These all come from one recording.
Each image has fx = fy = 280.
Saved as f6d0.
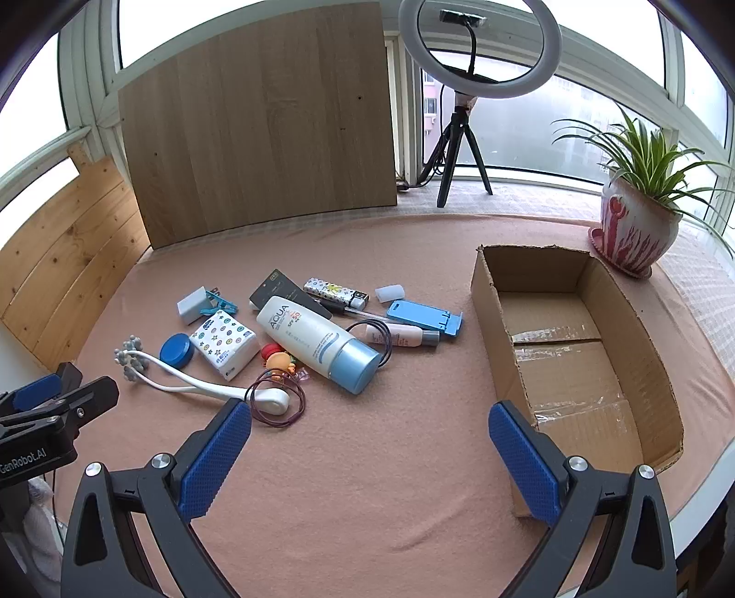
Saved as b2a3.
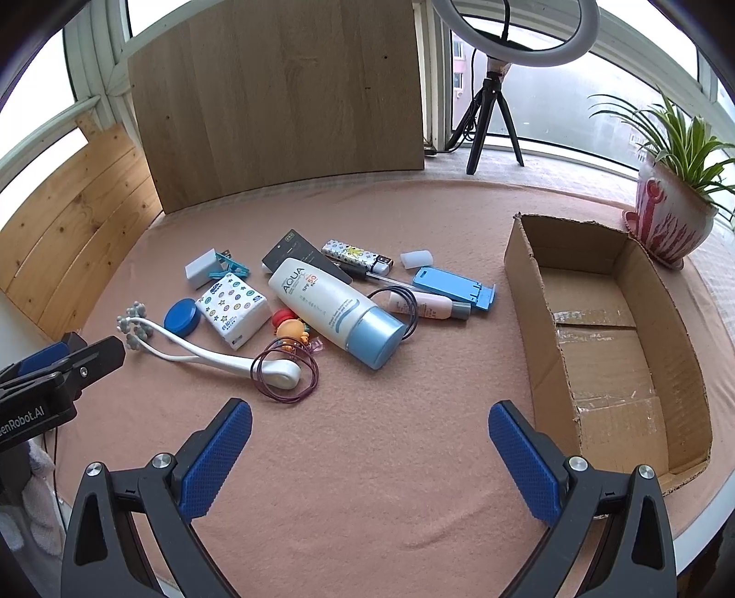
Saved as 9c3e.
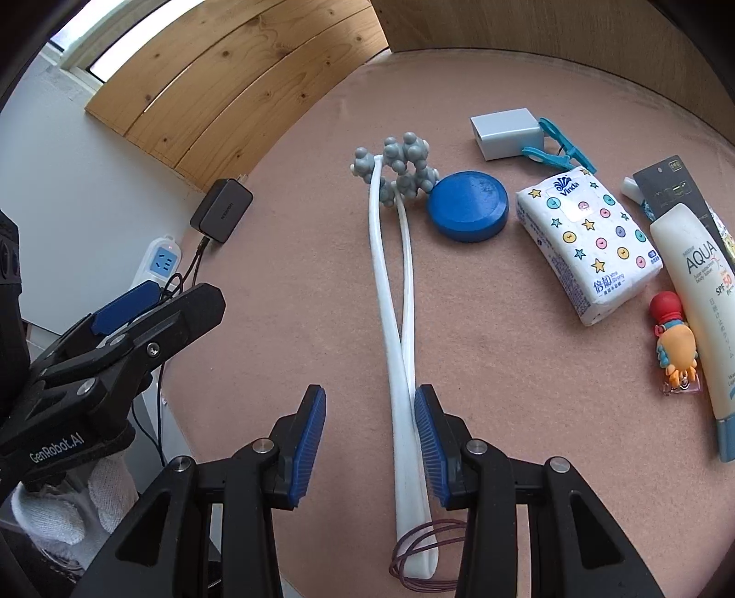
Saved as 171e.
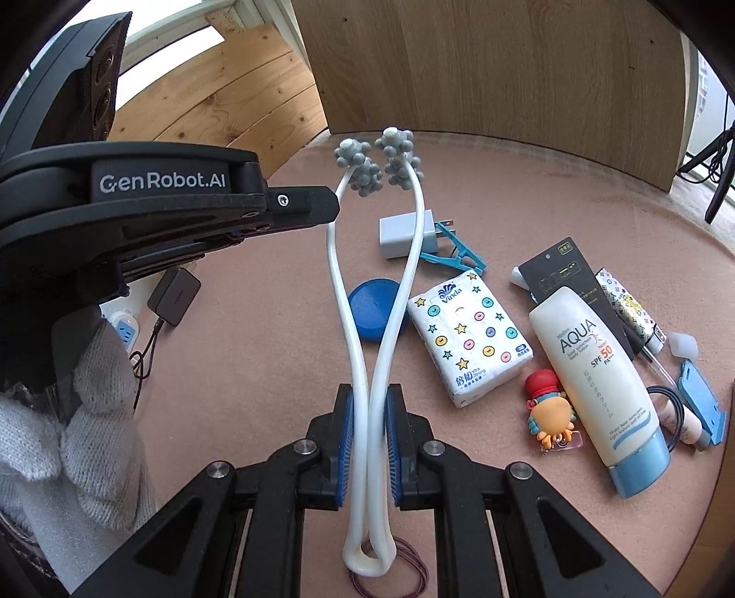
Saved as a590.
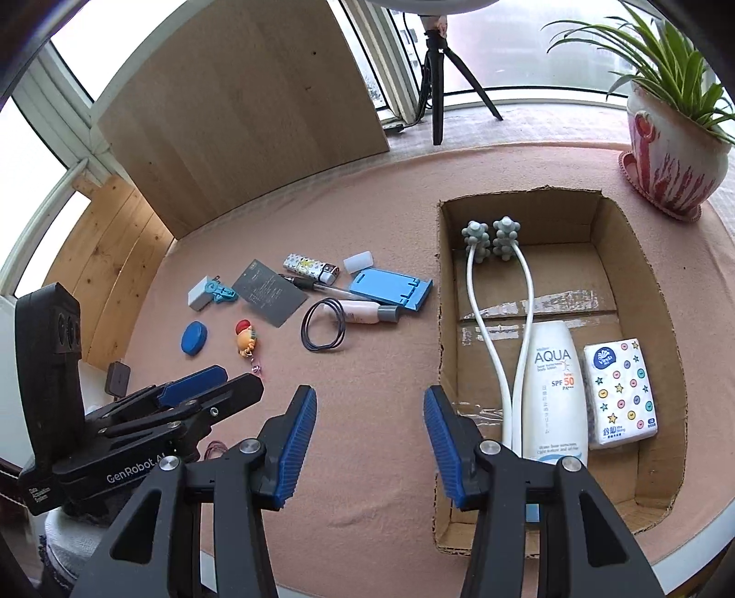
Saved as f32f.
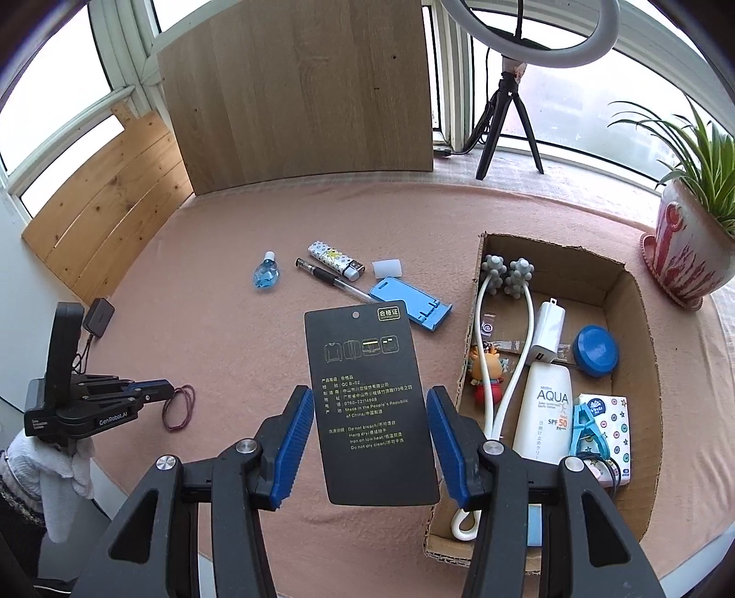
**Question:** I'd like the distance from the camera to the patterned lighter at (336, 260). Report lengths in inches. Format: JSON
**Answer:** {"estimate_in": 12.6}

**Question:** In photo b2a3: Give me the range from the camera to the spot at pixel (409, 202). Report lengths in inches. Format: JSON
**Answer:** {"estimate_in": 14.3}

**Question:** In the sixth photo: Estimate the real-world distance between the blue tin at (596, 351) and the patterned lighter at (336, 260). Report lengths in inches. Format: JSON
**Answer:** {"estimate_in": 11.5}

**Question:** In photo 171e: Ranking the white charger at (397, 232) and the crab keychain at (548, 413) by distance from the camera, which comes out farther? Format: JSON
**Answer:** {"estimate": "white charger"}

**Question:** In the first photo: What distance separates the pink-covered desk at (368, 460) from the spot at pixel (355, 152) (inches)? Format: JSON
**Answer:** {"estimate_in": 17.9}

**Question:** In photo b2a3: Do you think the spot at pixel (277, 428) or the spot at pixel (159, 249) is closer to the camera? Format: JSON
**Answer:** {"estimate": "spot at pixel (277, 428)"}

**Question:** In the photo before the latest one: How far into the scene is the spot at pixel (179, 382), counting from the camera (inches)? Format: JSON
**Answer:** {"estimate_in": 7.2}

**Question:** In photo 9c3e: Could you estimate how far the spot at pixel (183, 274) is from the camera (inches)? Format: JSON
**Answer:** {"estimate_in": 12.1}

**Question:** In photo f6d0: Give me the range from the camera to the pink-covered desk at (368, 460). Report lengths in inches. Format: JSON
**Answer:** {"estimate_in": 8.2}

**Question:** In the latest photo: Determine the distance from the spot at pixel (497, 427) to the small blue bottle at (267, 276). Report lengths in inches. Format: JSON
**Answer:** {"estimate_in": 11.3}

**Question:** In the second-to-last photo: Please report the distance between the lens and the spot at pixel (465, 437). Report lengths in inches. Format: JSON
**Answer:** {"estimate_in": 3.1}

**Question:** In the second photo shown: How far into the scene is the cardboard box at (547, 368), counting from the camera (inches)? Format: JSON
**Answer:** {"estimate_in": 6.5}

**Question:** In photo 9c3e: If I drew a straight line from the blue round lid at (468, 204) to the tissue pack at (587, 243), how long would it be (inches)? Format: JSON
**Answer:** {"estimate_in": 2.9}

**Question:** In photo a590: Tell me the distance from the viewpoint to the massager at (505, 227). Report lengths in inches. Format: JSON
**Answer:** {"estimate_in": 7.9}

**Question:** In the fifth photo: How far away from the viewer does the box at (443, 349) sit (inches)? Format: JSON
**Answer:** {"estimate_in": 6.7}

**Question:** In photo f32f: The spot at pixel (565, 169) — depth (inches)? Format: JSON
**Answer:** {"estimate_in": 16.1}

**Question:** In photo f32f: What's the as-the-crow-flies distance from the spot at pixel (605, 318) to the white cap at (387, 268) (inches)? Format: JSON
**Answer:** {"estimate_in": 9.9}

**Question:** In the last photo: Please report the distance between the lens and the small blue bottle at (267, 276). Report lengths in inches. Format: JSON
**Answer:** {"estimate_in": 12.6}

